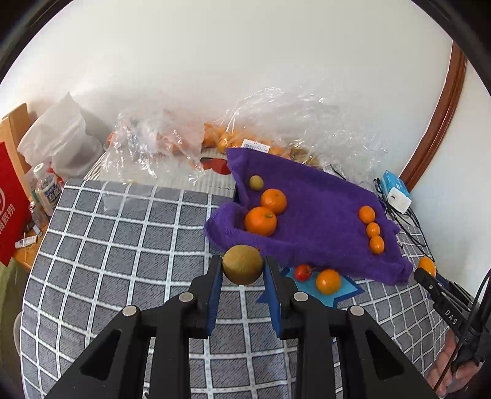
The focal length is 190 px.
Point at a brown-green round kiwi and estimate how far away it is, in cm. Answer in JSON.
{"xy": [242, 264], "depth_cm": 10.4}
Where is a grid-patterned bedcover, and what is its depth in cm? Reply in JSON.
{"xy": [123, 233], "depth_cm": 20.7}
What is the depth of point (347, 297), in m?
0.22
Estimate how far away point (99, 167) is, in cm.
27.8
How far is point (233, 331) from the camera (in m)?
0.17
